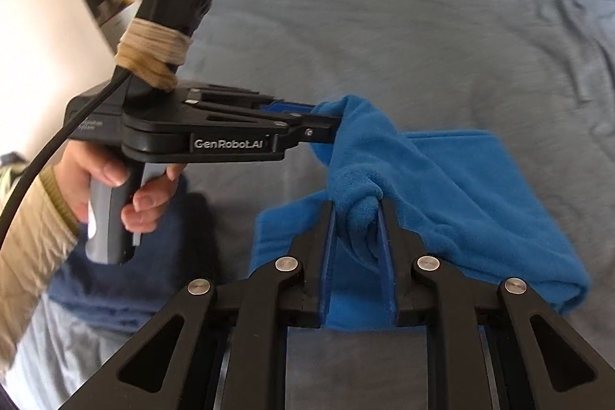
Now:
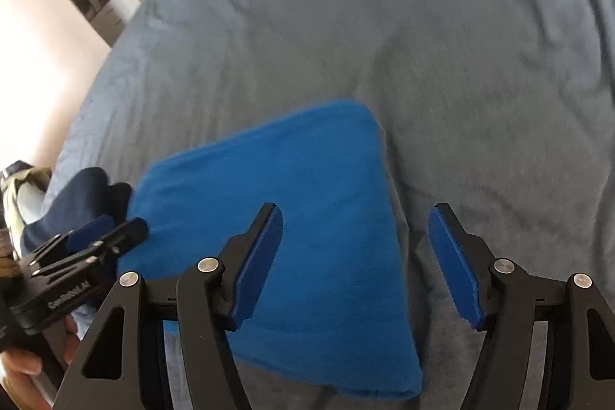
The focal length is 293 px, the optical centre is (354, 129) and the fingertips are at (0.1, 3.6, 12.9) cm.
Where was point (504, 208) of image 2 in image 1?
[569, 208]
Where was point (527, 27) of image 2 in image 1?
[565, 88]
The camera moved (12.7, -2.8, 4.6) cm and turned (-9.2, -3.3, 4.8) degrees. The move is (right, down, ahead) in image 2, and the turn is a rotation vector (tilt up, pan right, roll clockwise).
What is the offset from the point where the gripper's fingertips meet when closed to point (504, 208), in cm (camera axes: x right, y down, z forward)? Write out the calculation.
In image 1: (569, 208)
Lens distortion: too large to triangulate
Estimated depth ≈ 16.9 cm
Right of the camera ≈ 9.8 cm
Down from the camera ≈ 5.2 cm
From the fingertips = (right, down, depth) - fingertips = (9.8, 5.2, 16.9) - (0.1, 3.6, 12.9) = (9.7, 1.6, 4.0) cm
Between the fingers? no
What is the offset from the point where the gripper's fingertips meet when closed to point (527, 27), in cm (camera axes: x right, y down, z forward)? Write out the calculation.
In image 1: (565, 88)
Lens distortion: too large to triangulate
Estimated depth ≈ 25.0 cm
Right of the camera ≈ 17.8 cm
Down from the camera ≈ -10.5 cm
From the fingertips = (right, down, depth) - fingertips = (17.8, -10.5, 25.0) - (0.1, 3.6, 12.9) = (17.7, -14.1, 12.1) cm
Between the fingers? no
